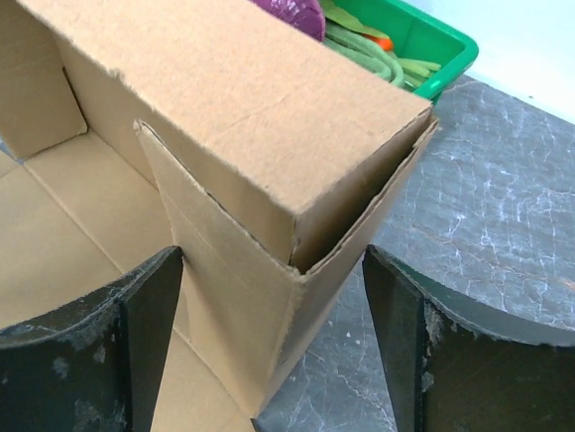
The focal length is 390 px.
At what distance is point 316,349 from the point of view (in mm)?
247

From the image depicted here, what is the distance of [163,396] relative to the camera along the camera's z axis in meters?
0.227

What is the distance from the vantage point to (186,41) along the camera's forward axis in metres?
0.108

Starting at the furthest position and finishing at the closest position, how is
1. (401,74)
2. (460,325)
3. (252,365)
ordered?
(401,74) → (252,365) → (460,325)

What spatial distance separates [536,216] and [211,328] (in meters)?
0.270

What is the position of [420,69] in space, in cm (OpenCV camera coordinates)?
(11.0, -12.1, 31.9)

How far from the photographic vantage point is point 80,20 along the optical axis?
108 mm

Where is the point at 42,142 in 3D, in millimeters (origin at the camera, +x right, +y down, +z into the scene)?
(-196, -59, 300)

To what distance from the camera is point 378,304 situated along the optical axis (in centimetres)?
13.3

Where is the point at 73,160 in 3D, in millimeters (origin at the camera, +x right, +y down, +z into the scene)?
(-174, -45, 309)

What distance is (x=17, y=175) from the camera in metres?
0.298

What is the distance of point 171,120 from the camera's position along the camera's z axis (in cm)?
9.1

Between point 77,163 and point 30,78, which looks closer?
point 30,78

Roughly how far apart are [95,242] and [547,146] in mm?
385

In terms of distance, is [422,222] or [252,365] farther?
[422,222]

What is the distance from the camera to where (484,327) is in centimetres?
7.5

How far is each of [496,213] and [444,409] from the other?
264mm

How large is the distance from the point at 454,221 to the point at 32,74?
32.4 cm

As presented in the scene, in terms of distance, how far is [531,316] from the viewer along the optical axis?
0.267 metres

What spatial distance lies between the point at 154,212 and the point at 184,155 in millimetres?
207

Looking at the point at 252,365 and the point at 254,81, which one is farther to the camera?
the point at 252,365

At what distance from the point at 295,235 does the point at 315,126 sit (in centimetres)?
2.8

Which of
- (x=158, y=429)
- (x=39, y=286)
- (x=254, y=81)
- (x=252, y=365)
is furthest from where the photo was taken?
(x=39, y=286)
